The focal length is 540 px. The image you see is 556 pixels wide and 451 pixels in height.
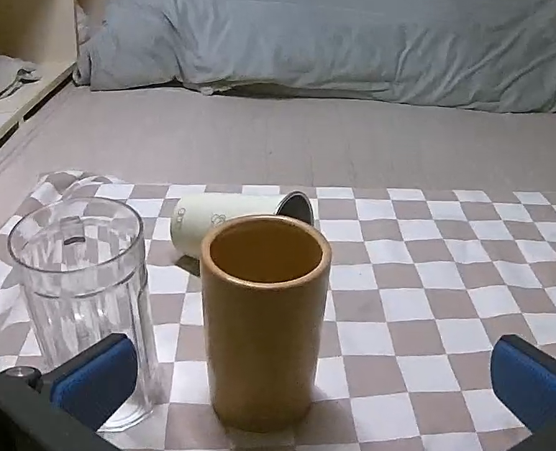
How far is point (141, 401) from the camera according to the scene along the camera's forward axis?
32.3cm

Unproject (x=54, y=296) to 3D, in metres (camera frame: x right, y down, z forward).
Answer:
(-0.116, 0.037, 0.261)

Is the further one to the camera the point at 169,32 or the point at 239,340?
the point at 169,32

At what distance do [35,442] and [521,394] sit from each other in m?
0.107

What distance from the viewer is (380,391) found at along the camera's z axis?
1.168ft

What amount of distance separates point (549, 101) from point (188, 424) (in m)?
1.140

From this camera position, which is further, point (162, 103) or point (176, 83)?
point (176, 83)

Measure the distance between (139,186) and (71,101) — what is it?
50.8cm

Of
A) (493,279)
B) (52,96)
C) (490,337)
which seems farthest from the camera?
(52,96)

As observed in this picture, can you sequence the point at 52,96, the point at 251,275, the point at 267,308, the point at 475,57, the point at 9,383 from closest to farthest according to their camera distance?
the point at 9,383 → the point at 267,308 → the point at 251,275 → the point at 52,96 → the point at 475,57

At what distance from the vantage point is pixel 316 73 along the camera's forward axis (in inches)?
42.71

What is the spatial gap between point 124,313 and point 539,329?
328mm

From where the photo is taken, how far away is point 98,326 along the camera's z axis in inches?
10.90

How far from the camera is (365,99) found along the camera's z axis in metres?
1.130

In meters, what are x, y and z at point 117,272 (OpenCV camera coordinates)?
(-0.083, 0.024, 0.268)

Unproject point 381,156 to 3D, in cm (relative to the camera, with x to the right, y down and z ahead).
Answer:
(17.4, -11.6, 89.2)

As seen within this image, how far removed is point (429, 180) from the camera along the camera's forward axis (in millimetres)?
817

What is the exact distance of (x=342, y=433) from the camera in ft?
1.067

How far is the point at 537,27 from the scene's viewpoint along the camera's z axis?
1.160 meters

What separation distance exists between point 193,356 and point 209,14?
33.77 inches

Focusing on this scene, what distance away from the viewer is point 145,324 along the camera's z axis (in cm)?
30.7

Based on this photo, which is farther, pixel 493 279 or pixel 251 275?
pixel 493 279

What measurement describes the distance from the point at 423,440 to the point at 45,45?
1143 mm
